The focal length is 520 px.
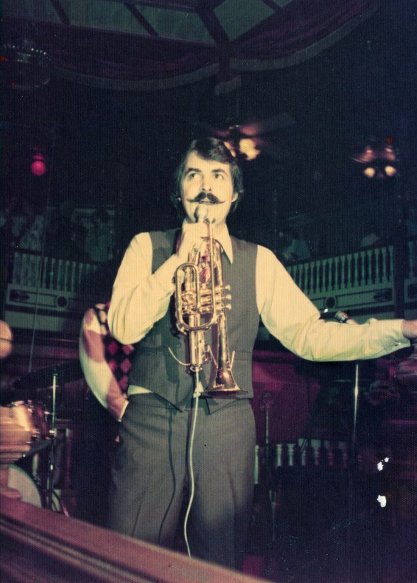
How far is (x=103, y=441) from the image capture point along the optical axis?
2.96m

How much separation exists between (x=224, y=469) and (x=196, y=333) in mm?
333

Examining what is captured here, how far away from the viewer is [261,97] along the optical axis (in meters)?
3.35

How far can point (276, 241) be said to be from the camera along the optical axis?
584 cm

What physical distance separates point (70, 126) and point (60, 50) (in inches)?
77.7

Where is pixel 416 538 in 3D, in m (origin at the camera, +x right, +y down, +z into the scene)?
(0.55, 0.65, 1.36)

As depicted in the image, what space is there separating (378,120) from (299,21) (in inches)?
39.5

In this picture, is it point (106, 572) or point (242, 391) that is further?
point (242, 391)

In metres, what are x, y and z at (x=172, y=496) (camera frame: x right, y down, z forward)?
(-0.09, 0.49, 1.24)

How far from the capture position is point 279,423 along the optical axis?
11.7 feet

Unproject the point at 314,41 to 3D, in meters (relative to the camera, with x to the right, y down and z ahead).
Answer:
(0.38, -0.89, 1.83)

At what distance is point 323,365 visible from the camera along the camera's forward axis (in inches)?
150

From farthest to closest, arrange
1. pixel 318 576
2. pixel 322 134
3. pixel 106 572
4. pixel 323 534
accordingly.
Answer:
1. pixel 322 134
2. pixel 323 534
3. pixel 318 576
4. pixel 106 572

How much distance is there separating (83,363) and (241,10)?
5.05 ft

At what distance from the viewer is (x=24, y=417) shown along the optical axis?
1.30m

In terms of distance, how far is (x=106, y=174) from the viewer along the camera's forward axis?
614cm

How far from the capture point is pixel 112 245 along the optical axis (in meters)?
7.15

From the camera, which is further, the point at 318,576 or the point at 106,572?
the point at 318,576

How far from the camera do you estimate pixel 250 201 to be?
5.84 m

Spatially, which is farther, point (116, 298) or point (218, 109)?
point (218, 109)

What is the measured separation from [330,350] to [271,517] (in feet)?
7.21

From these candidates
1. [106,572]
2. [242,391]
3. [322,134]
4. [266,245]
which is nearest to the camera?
[106,572]

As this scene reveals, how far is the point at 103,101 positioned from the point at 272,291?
99.7 inches
